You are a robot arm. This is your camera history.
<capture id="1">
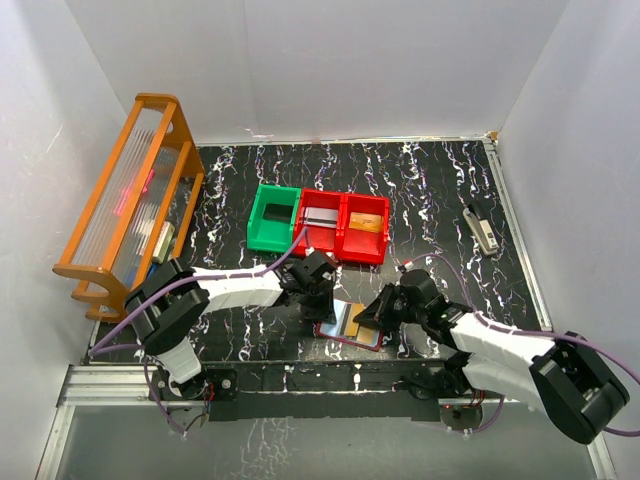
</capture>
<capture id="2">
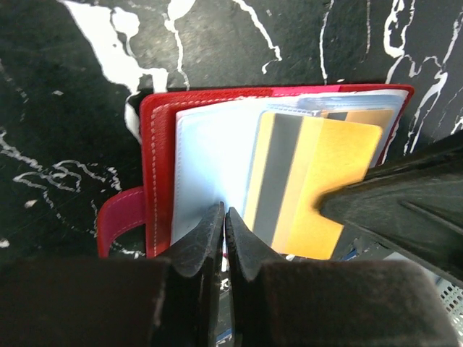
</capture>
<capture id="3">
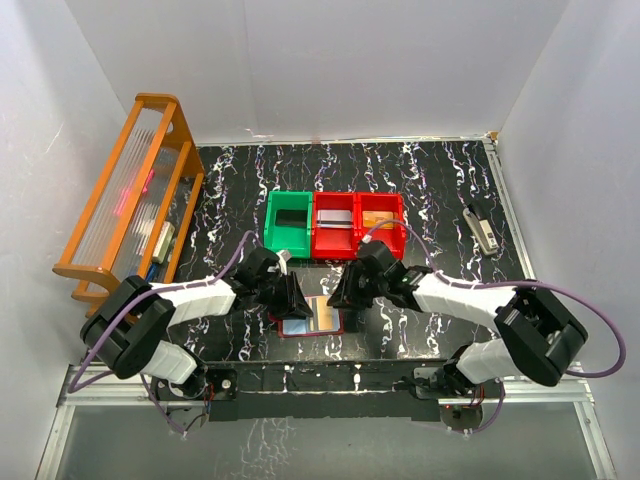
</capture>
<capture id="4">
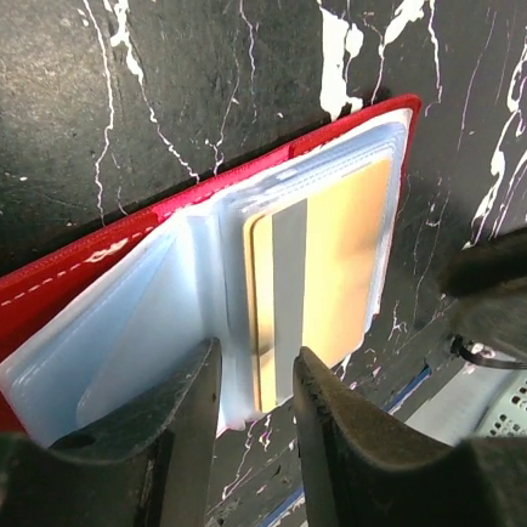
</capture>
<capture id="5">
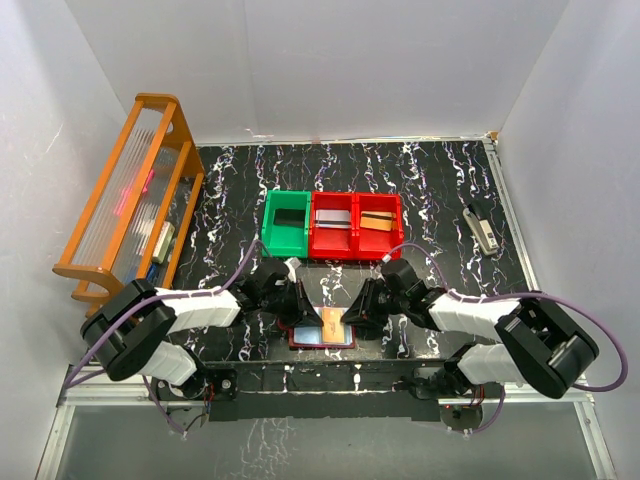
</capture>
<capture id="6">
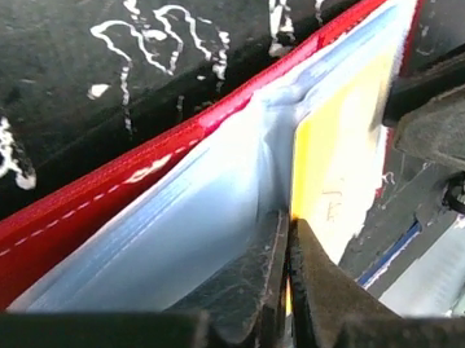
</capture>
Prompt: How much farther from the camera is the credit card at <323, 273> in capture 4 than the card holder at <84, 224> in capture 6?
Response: 0.05 m

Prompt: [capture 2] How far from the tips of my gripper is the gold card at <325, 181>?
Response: 0.05 m

